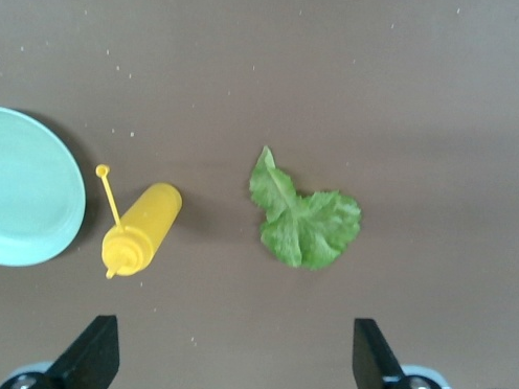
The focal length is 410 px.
Query: Does aligning the hand with the yellow squeeze bottle at <140, 230> involve moving right?
Result: No.
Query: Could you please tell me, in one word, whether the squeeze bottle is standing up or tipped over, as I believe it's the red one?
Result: Yellow
Query: how far do I still have to push forward to be even with the ruffled green lettuce leaf at <303, 219>
Give it in millimetres. No need to be exact.
Result: 335
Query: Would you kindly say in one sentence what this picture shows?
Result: The picture shows a light turquoise plate, a yellow squeeze bottle and a green lettuce leaf on a grayish-brown surface, with dark gripper fingers at the bottom edge.
Query: is the ruffled green lettuce leaf at <303, 219> more right than the gripper fingers
Result: Yes.
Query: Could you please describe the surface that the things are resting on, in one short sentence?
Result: They are resting on a plain grayish-brown surface with small pale specks.
